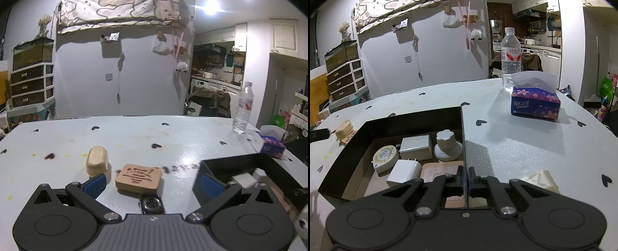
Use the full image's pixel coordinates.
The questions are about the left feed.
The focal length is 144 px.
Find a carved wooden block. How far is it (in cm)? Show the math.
Position in the image: (138, 178)
Edge pixels: (116, 176), (159, 182)
Apparent span = √((159 - 116)² + (182 - 176)²) = 43 px
Physical span ≈ 7.6 cm
Depth = focal length · physical span / apparent span = 144 · 7.6 / 43 = 25.5 cm
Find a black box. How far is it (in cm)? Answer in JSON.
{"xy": [250, 170], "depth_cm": 27.5}
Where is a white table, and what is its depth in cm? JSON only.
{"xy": [135, 139], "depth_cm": 41.5}
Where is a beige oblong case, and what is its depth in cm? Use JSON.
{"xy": [97, 161], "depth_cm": 24.9}
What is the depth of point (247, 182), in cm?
23.2
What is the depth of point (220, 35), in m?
1.866
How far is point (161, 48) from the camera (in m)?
0.952
